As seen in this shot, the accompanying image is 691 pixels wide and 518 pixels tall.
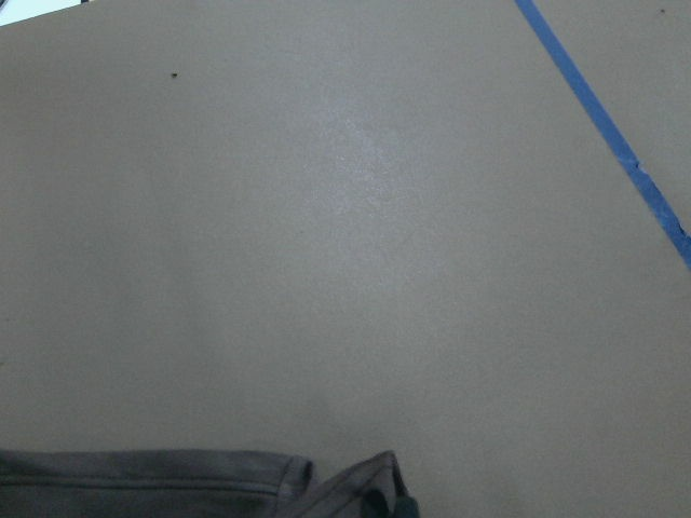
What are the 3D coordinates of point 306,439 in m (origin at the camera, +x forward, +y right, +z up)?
(0.218, -0.018, -0.080)

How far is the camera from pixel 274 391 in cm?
22.7

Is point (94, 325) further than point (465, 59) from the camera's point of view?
No

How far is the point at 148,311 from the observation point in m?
0.24

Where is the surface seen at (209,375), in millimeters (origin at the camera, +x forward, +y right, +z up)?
(230, -63, -54)

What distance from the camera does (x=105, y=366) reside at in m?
0.23

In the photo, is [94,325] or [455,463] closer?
[455,463]

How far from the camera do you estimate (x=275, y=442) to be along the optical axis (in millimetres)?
218

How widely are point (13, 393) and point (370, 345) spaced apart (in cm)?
16.5

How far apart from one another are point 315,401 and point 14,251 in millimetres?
173

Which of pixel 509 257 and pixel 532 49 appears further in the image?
pixel 532 49

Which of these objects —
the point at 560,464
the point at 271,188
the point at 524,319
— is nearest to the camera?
the point at 560,464

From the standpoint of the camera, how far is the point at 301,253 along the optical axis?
0.827 feet

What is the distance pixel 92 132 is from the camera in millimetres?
283

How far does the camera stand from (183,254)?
0.25 m

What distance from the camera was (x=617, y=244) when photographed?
0.822ft

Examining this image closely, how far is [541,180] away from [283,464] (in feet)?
0.63

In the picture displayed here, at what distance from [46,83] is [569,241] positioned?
1.016 ft

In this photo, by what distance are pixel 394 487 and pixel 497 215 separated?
145 mm

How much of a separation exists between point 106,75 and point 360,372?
9.12 inches

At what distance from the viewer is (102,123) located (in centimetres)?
28.5

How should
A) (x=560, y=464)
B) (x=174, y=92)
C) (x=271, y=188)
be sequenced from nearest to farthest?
(x=560, y=464)
(x=271, y=188)
(x=174, y=92)

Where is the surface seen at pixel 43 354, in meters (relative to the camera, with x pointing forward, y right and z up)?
(0.235, -0.143, -0.046)
